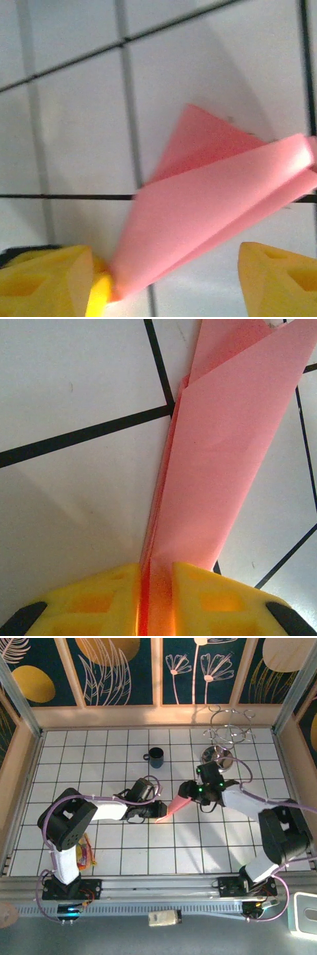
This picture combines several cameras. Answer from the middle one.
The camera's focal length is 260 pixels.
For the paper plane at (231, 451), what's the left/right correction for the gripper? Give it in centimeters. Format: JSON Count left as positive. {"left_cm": -3.2}
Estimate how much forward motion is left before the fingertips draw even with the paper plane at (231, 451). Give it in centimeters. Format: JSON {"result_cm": 3.5}
